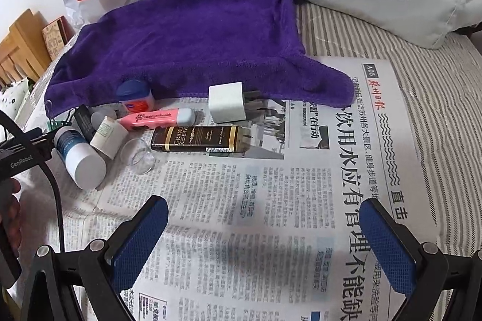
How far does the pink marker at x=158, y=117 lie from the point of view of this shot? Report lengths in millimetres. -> 189 mm
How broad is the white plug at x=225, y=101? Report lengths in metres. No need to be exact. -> 0.03 m
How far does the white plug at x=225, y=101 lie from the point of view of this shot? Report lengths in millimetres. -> 176 mm
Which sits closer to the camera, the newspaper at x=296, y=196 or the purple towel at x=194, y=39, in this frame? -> the newspaper
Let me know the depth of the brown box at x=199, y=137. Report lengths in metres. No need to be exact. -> 0.18 m
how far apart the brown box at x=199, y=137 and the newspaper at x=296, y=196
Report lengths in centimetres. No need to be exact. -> 9 cm
